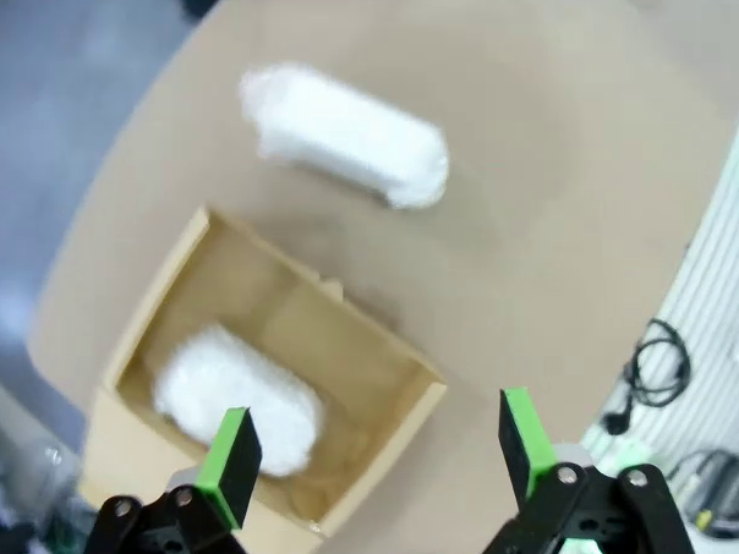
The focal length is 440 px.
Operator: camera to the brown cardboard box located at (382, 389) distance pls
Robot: It's roughly 43.2 cm from the lens.
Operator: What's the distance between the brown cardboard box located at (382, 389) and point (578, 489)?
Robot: Looks like 35.3 cm.
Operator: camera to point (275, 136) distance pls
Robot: Depth: 35.0 cm.
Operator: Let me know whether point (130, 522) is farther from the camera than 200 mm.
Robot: No
